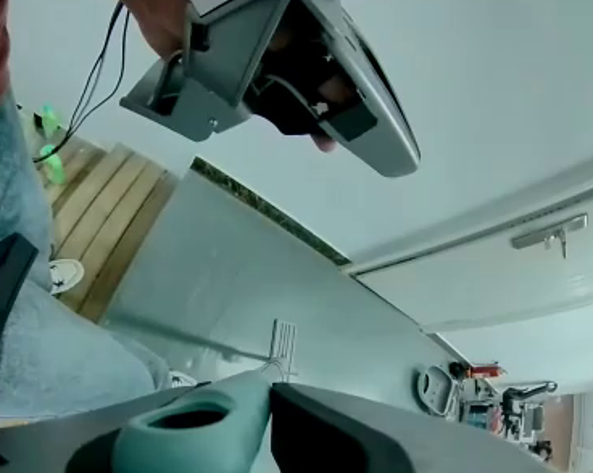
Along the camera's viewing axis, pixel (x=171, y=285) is eighty-three centimetres out.
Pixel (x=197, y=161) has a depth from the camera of one hundred one centimetres.
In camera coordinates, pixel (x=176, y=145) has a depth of ninety-five centimetres.
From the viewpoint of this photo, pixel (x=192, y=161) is one hundred one centimetres away.
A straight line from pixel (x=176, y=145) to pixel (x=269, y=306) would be eighty-three centimetres long.
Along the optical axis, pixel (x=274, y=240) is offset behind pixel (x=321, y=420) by one hundred fourteen centimetres.
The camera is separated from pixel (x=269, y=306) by one hundred five centimetres.
